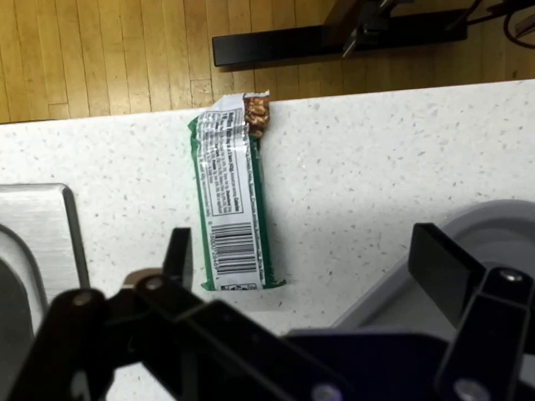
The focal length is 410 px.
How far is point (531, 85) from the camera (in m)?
0.248
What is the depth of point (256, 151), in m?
0.248
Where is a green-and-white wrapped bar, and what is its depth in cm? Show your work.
Pixel: (229, 206)
Opposite edges: (226, 95), (244, 290)
Span in the image = sqrt((244 - 226)**2 + (290 - 95)**2) = 196 px
Actual span ~ 12.3 cm
Distance from the camera = focal length * actual span / span in the image = 410 * 12.3 / 196 = 25.7 cm
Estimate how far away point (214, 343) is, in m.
0.083
